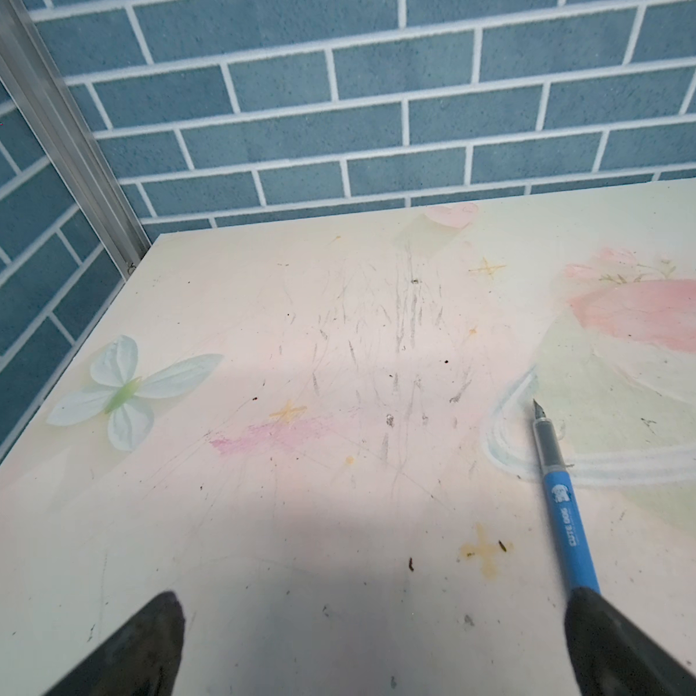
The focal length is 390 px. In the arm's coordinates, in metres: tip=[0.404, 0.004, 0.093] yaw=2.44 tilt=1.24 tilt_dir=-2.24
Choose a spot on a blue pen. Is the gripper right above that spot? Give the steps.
Blue pen: at (561, 512)
Where the gripper would land: (386, 678)
Gap right in the image ≈ 0.083 m
Gap up in the image ≈ 0.055 m
Image right, in the arm's axes = (cos(yaw), sin(yaw)) = (cos(2.44), sin(2.44)) = (-0.764, 0.645)
Image up, in the arm's axes = (-sin(yaw), cos(yaw)) = (-0.645, -0.764)
Move = gap right · image right + gap up · image up = 0.083 · (-0.764, 0.645) + 0.055 · (-0.645, -0.764) = (-0.099, 0.012) m
New position = tip + move = (0.404, 0.004) + (-0.099, 0.012) = (0.305, 0.016) m
Length of the move = √((-0.099)² + 0.012²) = 0.100 m
Lined up (within 0.02 m)? 0.100 ≥ 0.02, so no
